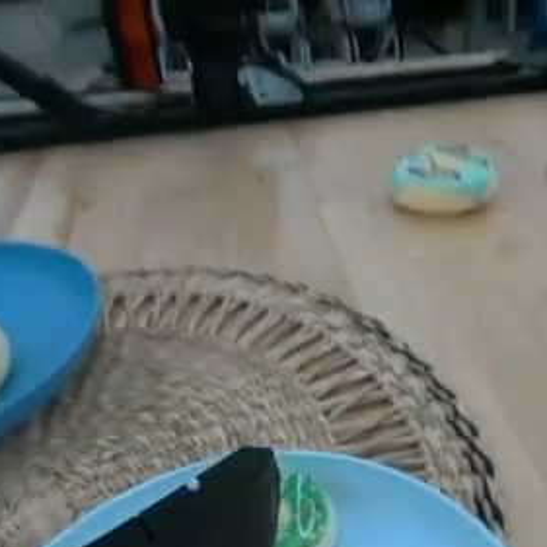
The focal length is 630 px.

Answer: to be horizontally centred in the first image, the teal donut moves left.
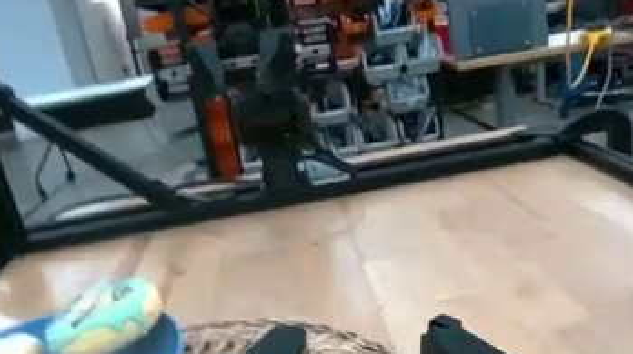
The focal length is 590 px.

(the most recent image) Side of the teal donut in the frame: left.
